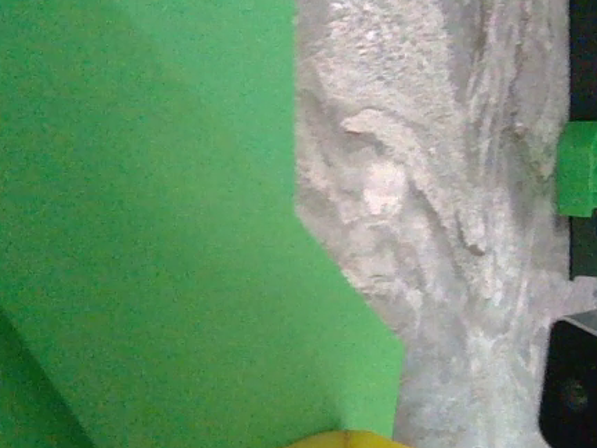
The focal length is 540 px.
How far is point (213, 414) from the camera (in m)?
0.076
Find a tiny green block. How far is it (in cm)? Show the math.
Location: (583, 162)
Edge pixels: (580, 216), (585, 123)
Size in the image = sqrt((585 - 580)**2 + (216 - 123)**2) = 93 px
Real size ~ 5.6 cm
Depth = focal length * real size / size in the image = 540 * 5.6 / 93 = 32.5 cm
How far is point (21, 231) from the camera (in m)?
0.061
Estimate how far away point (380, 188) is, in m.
0.145
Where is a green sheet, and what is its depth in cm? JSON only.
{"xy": [123, 158], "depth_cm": 6.3}
